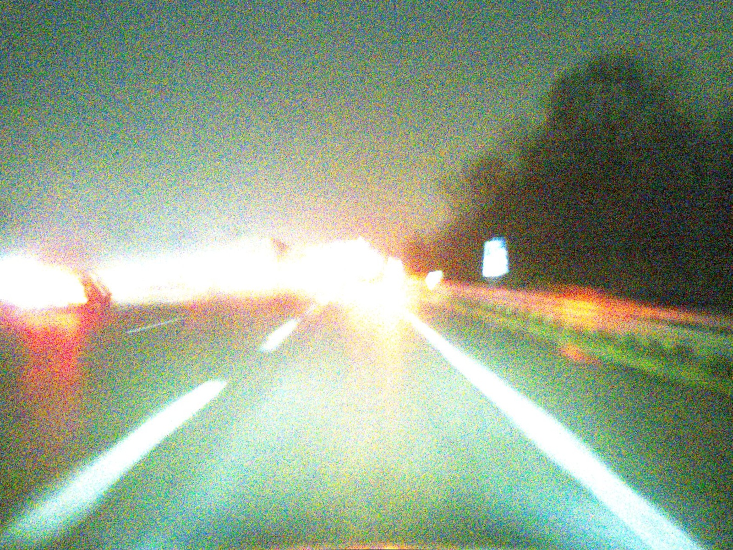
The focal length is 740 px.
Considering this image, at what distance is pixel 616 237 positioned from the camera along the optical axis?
27.7 meters

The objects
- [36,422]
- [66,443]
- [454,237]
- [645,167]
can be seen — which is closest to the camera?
[66,443]

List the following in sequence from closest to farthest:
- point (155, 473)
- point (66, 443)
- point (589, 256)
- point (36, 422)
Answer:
point (155, 473), point (66, 443), point (36, 422), point (589, 256)

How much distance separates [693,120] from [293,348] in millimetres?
16228

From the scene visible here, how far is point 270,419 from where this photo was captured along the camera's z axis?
305 inches

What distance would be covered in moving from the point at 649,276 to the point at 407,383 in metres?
16.1

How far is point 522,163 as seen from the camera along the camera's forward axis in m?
36.9

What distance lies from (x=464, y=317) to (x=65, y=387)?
96.3 feet

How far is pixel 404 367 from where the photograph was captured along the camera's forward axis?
12.0 m

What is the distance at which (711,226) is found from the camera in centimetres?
2295

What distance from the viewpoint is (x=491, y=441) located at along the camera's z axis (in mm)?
6850

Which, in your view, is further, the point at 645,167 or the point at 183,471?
the point at 645,167

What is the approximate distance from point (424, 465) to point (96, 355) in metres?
9.44

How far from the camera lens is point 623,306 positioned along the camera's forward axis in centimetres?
2648

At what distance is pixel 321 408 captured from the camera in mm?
8546

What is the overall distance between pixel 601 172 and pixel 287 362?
1943 cm

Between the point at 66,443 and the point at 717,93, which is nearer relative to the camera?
the point at 66,443

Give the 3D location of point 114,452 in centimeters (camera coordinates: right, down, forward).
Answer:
(-212, 142, 627)

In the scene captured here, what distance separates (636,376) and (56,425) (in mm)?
8192

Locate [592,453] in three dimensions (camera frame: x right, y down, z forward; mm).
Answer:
(1951, 1470, 6385)

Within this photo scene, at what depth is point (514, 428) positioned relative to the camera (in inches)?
292

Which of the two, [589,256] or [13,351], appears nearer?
[13,351]

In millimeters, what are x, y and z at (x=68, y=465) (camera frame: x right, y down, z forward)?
(-2376, 1449, 5927)
